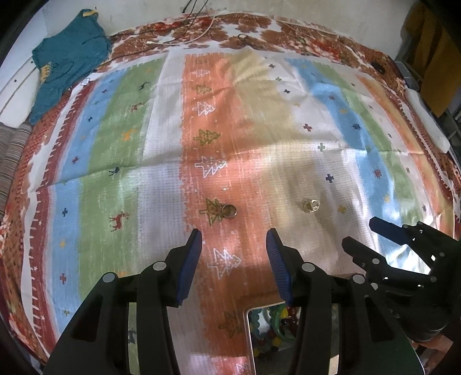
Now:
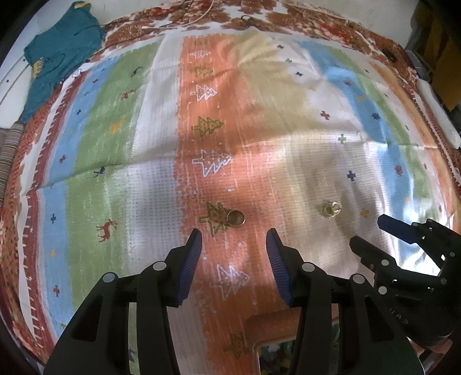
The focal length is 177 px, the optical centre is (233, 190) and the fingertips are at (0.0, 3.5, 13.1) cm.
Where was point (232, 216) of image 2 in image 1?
[226, 209]
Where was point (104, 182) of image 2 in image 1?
[119, 179]
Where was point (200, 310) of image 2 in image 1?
[198, 288]
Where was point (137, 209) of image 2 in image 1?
[147, 203]
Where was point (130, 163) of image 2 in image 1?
[142, 165]
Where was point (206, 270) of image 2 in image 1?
[204, 253]
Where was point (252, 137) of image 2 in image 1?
[243, 146]
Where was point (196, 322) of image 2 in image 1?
[194, 299]
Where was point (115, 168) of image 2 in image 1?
[129, 168]
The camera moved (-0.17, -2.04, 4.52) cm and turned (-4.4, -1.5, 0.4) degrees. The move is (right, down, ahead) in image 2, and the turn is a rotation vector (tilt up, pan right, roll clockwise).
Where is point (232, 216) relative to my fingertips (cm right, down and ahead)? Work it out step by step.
Same point in image 1: (226, 209)
Lens distortion: small
Without the rotation = (226, 209) rotated by (4.4, 1.5, -0.4) degrees = (231, 195)
Parallax in y = 195 − 216 = -21 px
Pixels from centre = 195 − 190 = 5 px
Depth = (focal length × move down − pixels from centre × move ahead) / parallax = (177 × (-2.04) − 5 × 4.52) / (-21) = (-361.08 − 22.6) / (-21) = -383.68 / (-21) = 18.3 cm
Right of the camera = (x − centre x) × depth / focal length = (232 − 233) × 18.3 / 177 = -0.1 cm
Down from the camera = (y − centre y) × depth / focal length = (216 − 190) × 18.3 / 177 = 2.7 cm
Offset = (right, down, depth) − fingertips = (-0.1, 2.7, 18.3) − (0.0, 3.5, 13.1) = (-0.1, -0.8, 5.2) cm
Between the fingers? no
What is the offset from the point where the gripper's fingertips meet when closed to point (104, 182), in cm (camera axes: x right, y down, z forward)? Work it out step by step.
Same point in image 1: (119, 179)
Lens distortion: too large to triangulate
Depth by eye ≈ 17.9 cm
Right of the camera ≈ -16.2 cm
Down from the camera ≈ -1.0 cm
Offset = (right, down, depth) − fingertips = (-16.2, -1.0, 17.9) − (0.0, 3.5, 13.1) = (-16.2, -4.5, 4.8) cm
Between the fingers? no
